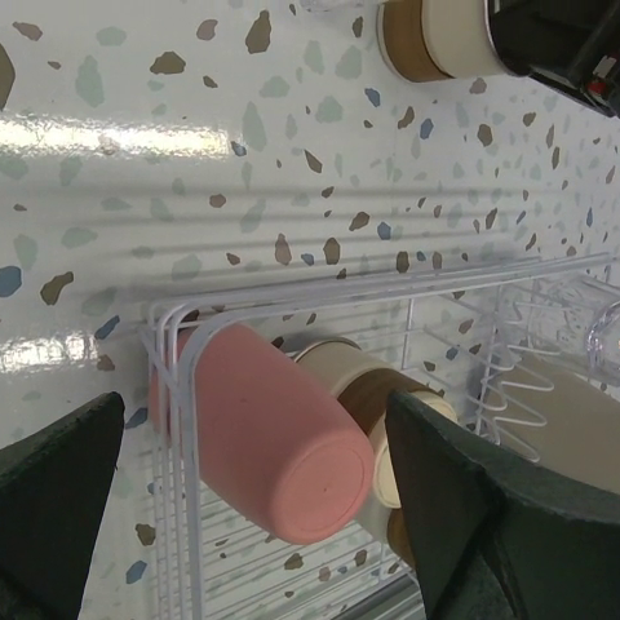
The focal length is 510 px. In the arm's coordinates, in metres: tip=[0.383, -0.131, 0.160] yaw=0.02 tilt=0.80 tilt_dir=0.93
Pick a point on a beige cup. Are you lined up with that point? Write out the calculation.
Beige cup: pixel (594, 442)
Going straight down, the gripper lands at: (115, 304)
Offset right in the picture ≈ 0.291 m
Offset up in the picture ≈ -0.109 m
Picture right, in the arm's axes = (cos(yaw), sin(yaw)) = (cos(0.02), sin(0.02)) = (1.000, 0.020)
Picture up, in the arm's axes = (-sin(yaw), cos(yaw)) = (-0.020, 1.000)
Move = offset right * picture right + offset up * picture up = 0.291 * (1.000, 0.020) + (-0.109) * (-0.020, 1.000) = (0.293, -0.103) m
New position = tip + move = (0.383, -0.131) + (0.293, -0.103) = (0.676, -0.234) m
Length of the move = sqrt(0.293^2 + (-0.103)^2) = 0.311 m
Lined up (within 0.02 m)? 0.311 >= 0.02, so no
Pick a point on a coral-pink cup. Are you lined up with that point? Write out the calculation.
Coral-pink cup: pixel (284, 455)
Going straight down, the gripper lands at: (115, 304)
Offset right in the picture ≈ 0.025 m
Offset up in the picture ≈ -0.037 m
Picture right, in the arm's axes = (cos(yaw), sin(yaw)) = (cos(0.02), sin(0.02)) = (1.000, 0.020)
Picture up, in the arm's axes = (-sin(yaw), cos(yaw)) = (-0.020, 1.000)
Move = offset right * picture right + offset up * picture up = 0.025 * (1.000, 0.020) + (-0.037) * (-0.020, 1.000) = (0.026, -0.036) m
New position = tip + move = (0.383, -0.131) + (0.026, -0.036) = (0.409, -0.167) m
Length of the move = sqrt(0.026^2 + (-0.036)^2) = 0.044 m
Lined up (within 0.02 m)? 0.044 >= 0.02, so no
